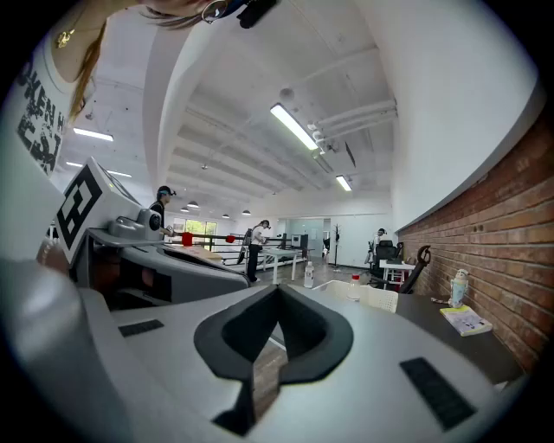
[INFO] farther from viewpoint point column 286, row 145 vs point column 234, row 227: Point column 234, row 227
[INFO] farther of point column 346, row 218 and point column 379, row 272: Point column 346, row 218
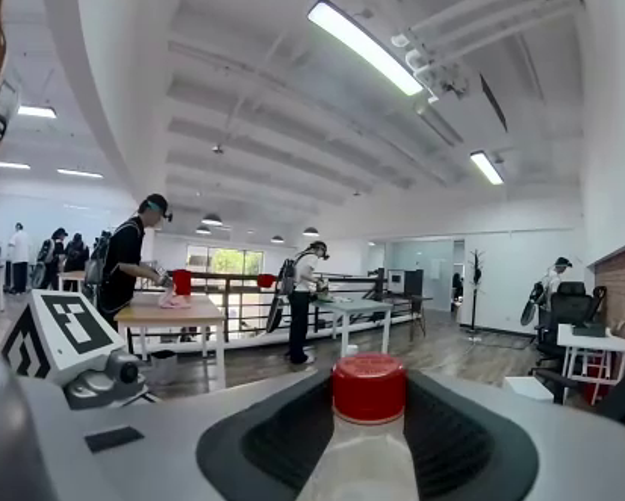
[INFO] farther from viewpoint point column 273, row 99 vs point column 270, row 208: Point column 270, row 208
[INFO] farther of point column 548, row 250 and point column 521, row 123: Point column 548, row 250
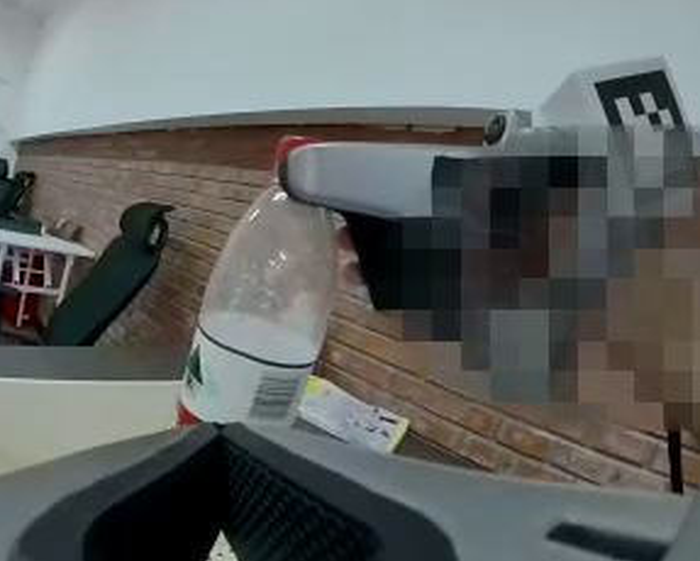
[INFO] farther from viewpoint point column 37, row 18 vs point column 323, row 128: Point column 37, row 18
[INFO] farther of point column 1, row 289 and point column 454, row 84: Point column 1, row 289
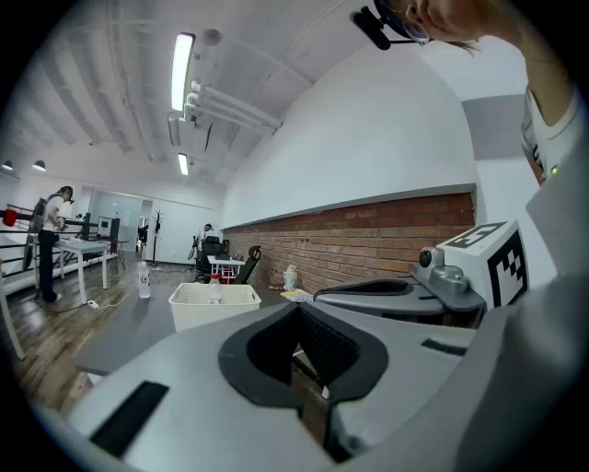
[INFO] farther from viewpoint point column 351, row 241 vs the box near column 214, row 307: Point column 351, row 241
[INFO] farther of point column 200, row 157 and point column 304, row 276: Point column 200, row 157
